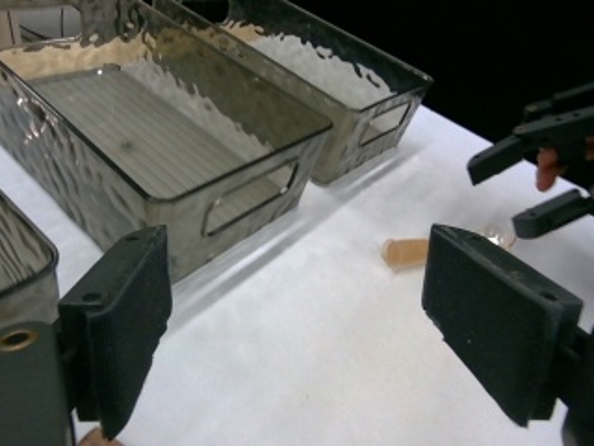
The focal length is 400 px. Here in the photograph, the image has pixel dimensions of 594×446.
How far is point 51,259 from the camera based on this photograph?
14.2 cm

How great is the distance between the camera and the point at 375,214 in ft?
1.156

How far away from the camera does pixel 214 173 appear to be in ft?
1.066

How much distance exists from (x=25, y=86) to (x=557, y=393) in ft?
0.853

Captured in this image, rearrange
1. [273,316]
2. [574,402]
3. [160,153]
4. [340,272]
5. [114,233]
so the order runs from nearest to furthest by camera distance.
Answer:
[574,402]
[114,233]
[273,316]
[340,272]
[160,153]

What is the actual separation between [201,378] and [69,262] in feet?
0.345

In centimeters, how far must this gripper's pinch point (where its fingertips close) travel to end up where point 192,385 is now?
12.8

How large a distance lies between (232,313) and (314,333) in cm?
5.1

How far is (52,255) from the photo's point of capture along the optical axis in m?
0.144

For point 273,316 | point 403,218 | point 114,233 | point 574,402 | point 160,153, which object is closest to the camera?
point 574,402

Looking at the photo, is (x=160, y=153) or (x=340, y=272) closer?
(x=340, y=272)

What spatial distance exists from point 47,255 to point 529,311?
15.5 centimetres

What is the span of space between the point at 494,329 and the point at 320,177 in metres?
0.281

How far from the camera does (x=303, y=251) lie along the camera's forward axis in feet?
0.966

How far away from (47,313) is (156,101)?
0.894 feet

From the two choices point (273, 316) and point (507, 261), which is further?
point (273, 316)

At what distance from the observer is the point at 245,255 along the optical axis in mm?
275

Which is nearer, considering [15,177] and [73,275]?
[73,275]

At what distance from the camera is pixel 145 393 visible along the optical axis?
0.629 feet

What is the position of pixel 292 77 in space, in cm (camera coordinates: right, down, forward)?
(-0.4, -11.8, 32.6)

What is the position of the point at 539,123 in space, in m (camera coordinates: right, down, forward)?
(0.177, -0.073, 0.308)

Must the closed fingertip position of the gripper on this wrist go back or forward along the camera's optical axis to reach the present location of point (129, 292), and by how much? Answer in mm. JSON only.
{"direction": "back", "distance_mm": 42}

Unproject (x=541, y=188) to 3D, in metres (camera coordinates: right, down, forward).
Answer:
(0.211, -0.030, 0.365)

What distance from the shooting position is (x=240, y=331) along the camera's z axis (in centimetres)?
23.2

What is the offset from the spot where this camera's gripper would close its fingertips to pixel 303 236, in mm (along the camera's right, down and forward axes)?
(3, 3, 191)

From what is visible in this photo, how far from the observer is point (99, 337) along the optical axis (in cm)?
6.3

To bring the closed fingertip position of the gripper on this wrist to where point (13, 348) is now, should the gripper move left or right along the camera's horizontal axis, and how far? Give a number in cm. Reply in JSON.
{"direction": "left", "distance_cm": 4.4}
